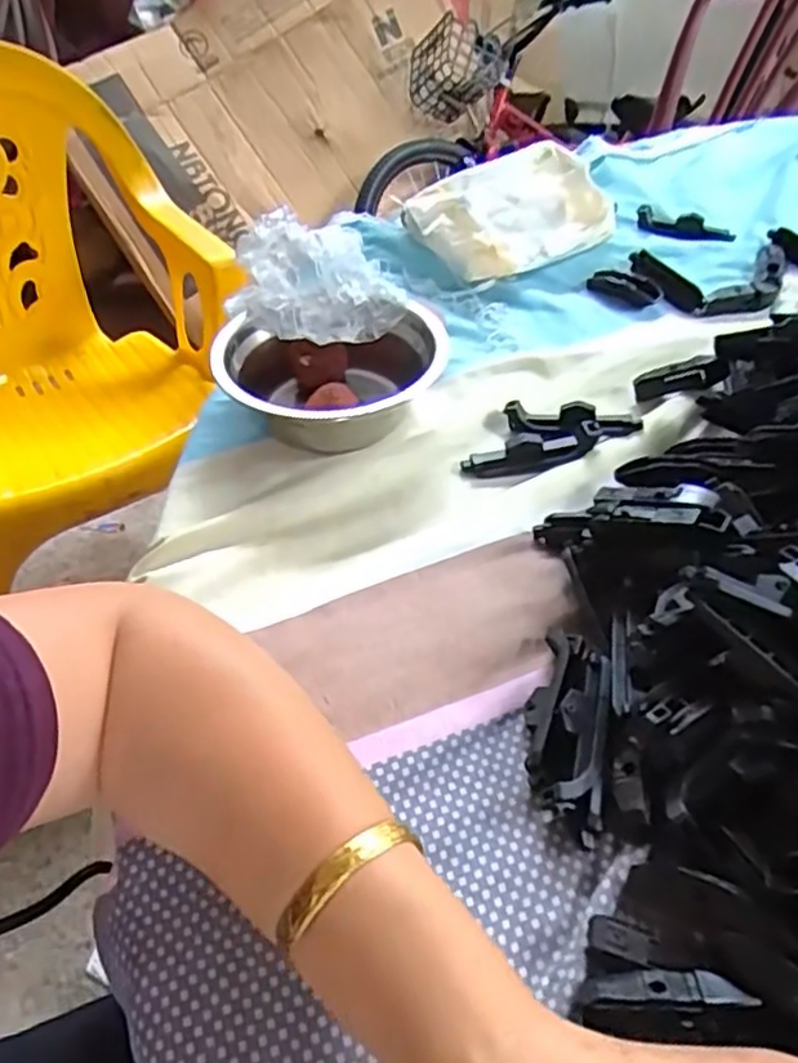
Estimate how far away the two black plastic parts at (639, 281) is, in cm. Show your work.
Opposite edges: (598, 271), (703, 310)
True size ≈ 8.0 cm
Size in the image = √((703 − 598)² + (310 − 271)²) = 112 px
Focal length ≈ 780 px
Distance = focal length × true size ÷ size in the image = 780 × 8.0 ÷ 112 = 55.7 cm
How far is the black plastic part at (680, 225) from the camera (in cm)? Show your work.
Opposite edges: (637, 218), (735, 235)
True size ≈ 7.8 cm
Size in the image = √((735 − 637)² + (235 − 218)²) = 99 px
Distance = focal length × true size ÷ size in the image = 780 × 7.8 ÷ 99 = 61.5 cm
